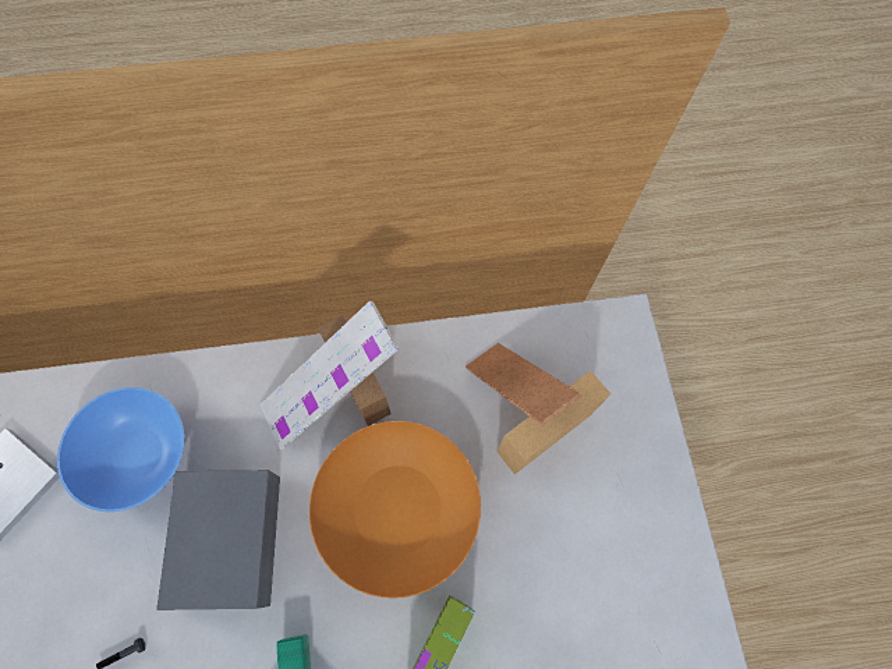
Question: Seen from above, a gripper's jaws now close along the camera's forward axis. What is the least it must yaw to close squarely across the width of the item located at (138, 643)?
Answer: approximately 27°

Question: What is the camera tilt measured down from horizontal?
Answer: approximately 69°

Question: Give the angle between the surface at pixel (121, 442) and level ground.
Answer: approximately 2°

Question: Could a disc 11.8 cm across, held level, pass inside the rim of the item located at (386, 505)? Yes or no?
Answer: yes

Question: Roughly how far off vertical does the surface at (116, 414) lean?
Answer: approximately 42°

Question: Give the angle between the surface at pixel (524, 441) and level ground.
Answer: approximately 0°

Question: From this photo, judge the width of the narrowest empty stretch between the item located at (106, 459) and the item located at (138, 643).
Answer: approximately 13.9 cm

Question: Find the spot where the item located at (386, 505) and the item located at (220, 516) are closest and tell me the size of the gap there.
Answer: approximately 4.7 cm

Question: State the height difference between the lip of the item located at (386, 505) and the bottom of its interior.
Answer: approximately 4.7 cm

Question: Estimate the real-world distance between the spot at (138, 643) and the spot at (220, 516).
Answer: approximately 16.2 cm

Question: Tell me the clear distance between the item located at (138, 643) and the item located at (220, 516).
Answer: approximately 4.5 cm

